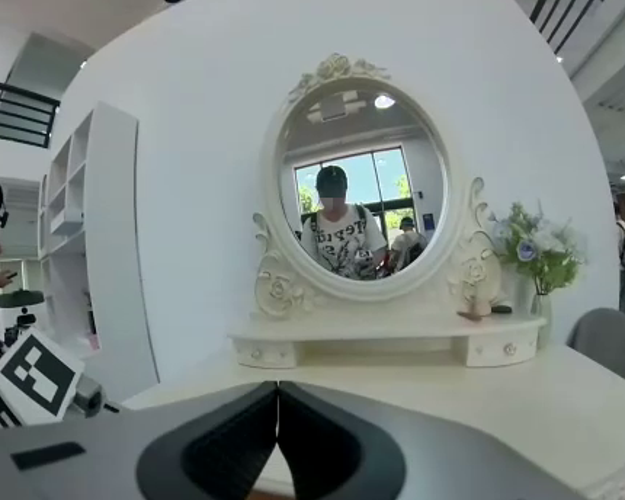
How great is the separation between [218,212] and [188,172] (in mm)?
247

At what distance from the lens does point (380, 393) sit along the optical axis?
1.187ft

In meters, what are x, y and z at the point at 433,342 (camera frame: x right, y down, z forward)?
(0.311, 0.223, 0.502)

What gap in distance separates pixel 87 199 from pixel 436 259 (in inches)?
48.58

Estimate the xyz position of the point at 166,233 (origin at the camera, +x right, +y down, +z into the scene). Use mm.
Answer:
(-594, -80, 782)

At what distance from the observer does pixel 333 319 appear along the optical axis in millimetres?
564

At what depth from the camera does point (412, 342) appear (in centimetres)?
51.5

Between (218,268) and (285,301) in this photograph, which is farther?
(218,268)

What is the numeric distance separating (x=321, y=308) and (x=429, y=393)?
0.326 meters

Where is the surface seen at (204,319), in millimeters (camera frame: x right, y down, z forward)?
(-396, 254, 720)

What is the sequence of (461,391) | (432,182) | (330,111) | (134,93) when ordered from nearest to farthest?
(461,391) → (432,182) → (330,111) → (134,93)

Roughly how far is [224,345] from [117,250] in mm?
640

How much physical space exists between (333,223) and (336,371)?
38.6 cm

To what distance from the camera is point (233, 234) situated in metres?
0.687

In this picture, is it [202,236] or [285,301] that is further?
[202,236]

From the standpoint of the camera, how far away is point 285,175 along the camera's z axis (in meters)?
0.645

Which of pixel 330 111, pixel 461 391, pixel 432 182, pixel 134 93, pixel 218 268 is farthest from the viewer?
pixel 134 93

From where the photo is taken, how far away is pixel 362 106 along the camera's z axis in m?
0.607

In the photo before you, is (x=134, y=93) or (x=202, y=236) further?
(x=134, y=93)

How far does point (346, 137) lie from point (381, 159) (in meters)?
0.120

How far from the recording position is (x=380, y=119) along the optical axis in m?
0.601

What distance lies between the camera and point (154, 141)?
2.723 feet

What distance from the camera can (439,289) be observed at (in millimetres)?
509
